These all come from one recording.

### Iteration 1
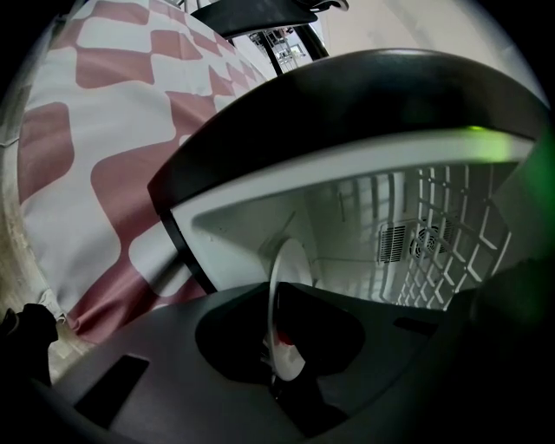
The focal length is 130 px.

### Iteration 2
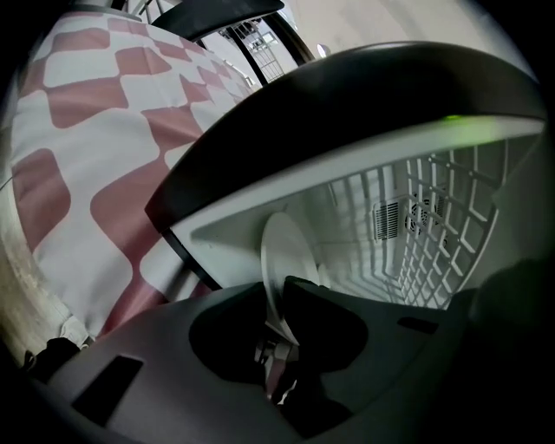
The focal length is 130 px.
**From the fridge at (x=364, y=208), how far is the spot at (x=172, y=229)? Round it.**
About 29 centimetres

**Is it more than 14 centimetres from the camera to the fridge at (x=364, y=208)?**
Yes

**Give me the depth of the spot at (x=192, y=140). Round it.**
About 14 centimetres

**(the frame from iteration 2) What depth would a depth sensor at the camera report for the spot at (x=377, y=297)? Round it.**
About 26 centimetres

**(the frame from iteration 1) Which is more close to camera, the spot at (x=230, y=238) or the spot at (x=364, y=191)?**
The spot at (x=230, y=238)

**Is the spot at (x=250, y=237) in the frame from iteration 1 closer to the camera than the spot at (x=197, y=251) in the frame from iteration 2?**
No

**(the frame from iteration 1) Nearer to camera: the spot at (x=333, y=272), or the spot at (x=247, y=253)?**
The spot at (x=247, y=253)

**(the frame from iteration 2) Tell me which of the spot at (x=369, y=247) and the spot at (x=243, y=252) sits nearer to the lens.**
The spot at (x=243, y=252)

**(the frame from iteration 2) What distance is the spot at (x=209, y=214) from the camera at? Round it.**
About 5 centimetres

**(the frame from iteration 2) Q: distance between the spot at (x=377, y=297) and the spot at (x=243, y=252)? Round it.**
About 37 centimetres

